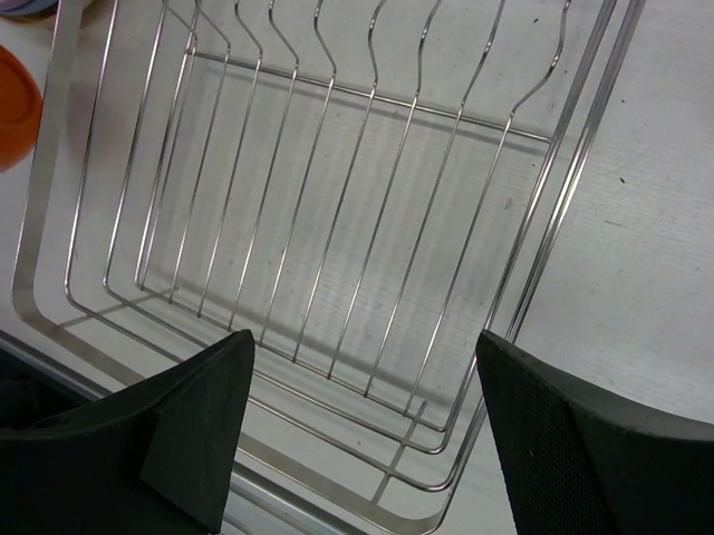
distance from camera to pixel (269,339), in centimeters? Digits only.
35.5
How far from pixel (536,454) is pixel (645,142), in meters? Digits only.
0.236
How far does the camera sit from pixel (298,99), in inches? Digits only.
13.0
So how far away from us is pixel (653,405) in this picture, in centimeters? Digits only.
26.3
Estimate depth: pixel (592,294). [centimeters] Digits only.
27.1
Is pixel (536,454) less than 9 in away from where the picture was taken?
Yes.
